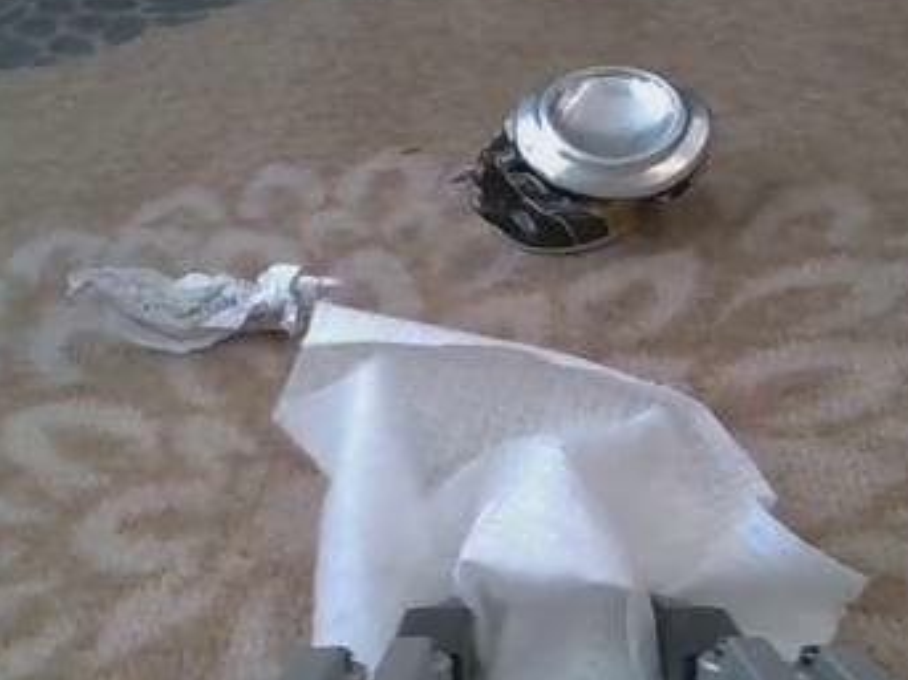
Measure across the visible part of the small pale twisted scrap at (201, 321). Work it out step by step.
True size ≈ 2.4 cm
Edges: (201, 276), (202, 350)
Size in pixels = sqrt((202 - 201)^2 + (350 - 276)^2) = 74 px
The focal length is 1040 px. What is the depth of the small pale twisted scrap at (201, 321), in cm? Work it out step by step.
Depth = focal length * true size / size in pixels = 1040 * 2.4 / 74 = 33.7 cm
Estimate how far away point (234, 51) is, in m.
0.566
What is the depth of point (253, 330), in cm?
32.8
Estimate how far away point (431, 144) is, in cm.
43.9
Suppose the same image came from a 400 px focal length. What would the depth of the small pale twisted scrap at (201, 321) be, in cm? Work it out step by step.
Depth = focal length * true size / size in pixels = 400 * 2.4 / 74 = 13.0 cm
